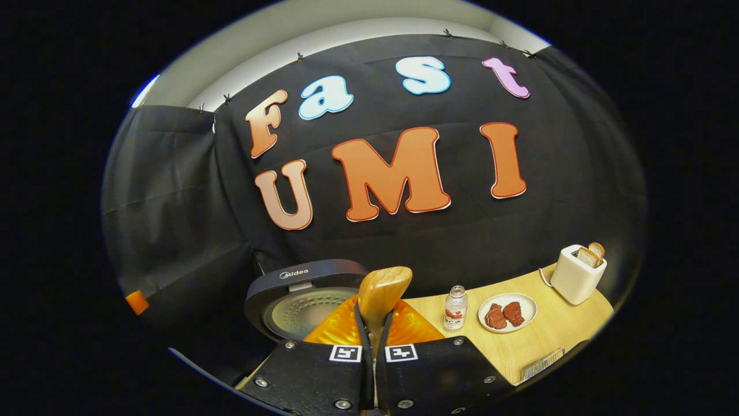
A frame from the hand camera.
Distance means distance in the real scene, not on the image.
The vector from the spot at pixel x=223, y=169 to the spot at pixel x=473, y=229 has a length of 122.8 centimeters.
In the real scene, the spot at pixel x=217, y=207 and the spot at pixel x=507, y=140 are separated by 130.9 centimeters, point to point.
From the viewpoint of this photo, the spot at pixel x=507, y=140 is 47.9 centimeters away.
Relative to the spot at pixel x=496, y=252, the spot at pixel x=223, y=169 is further back by 16.2 centimeters.
Looking at the spot at pixel x=457, y=298 and the spot at pixel x=217, y=207, the camera sits closer to the spot at pixel x=457, y=298.
